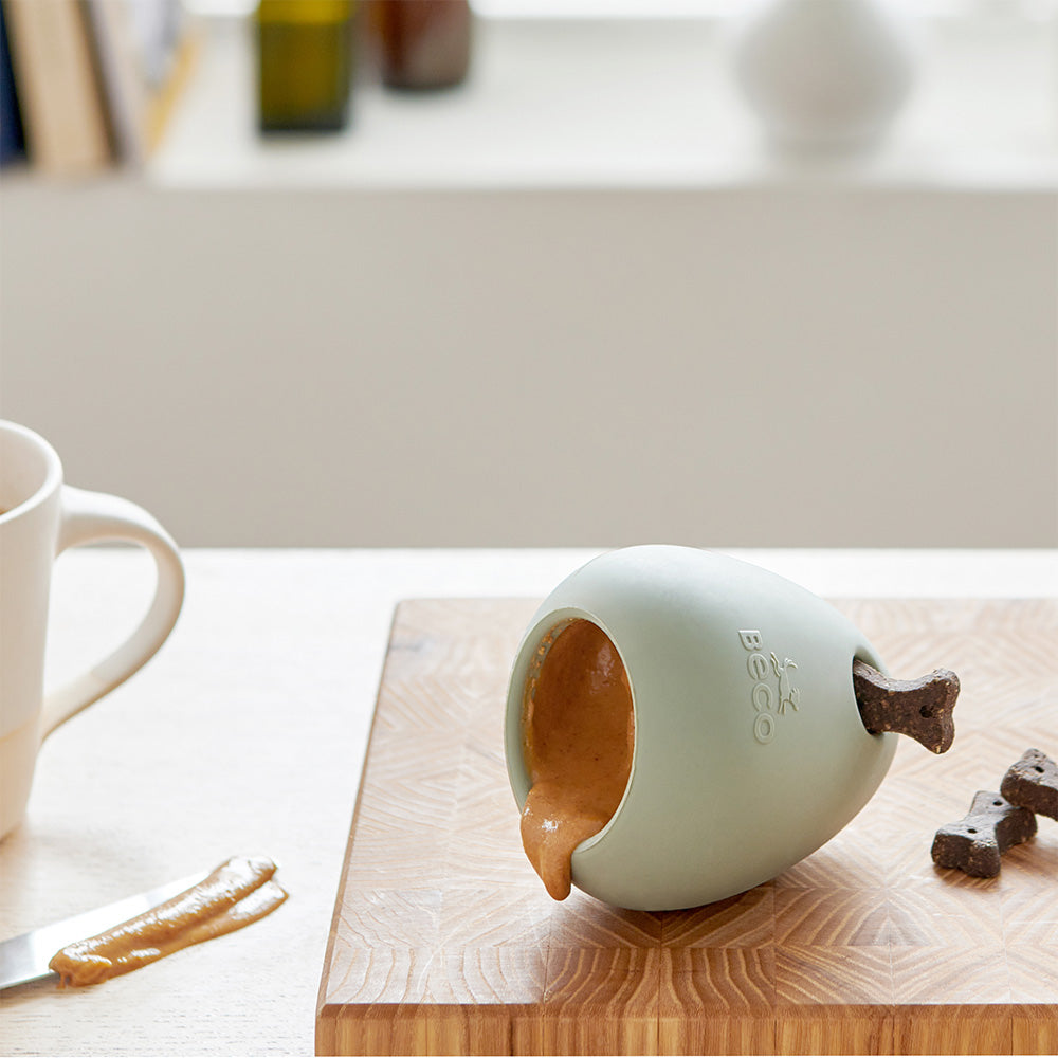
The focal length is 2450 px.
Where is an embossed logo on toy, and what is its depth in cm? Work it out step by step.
Pixel: (768, 685)
Opposite edges: (758, 630), (773, 737)
Apparent size = sqrt((773 - 758)^2 + (737 - 630)^2) = 108 px
True size: about 2.4 cm
Depth = focal length * true size / apparent size = 2450 * 2.4 / 108 = 54.4 cm
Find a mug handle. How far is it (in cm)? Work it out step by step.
Pixel: (157, 620)
Opposite edges: (102, 696), (129, 502)
Apparent size = sqrt((129 - 102)^2 + (696 - 502)^2) = 196 px
True size: about 5.1 cm
Depth = focal length * true size / apparent size = 2450 * 5.1 / 196 = 63.8 cm
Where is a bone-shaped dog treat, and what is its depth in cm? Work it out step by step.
Pixel: (908, 705)
Opposite edges: (853, 687), (953, 721)
Apparent size = sqrt((953 - 853)^2 + (721 - 687)^2) = 106 px
True size: about 2.4 cm
Depth = focal length * true size / apparent size = 2450 * 2.4 / 106 = 55.5 cm
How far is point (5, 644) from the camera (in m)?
0.585
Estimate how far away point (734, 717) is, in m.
0.543
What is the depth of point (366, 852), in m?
0.591
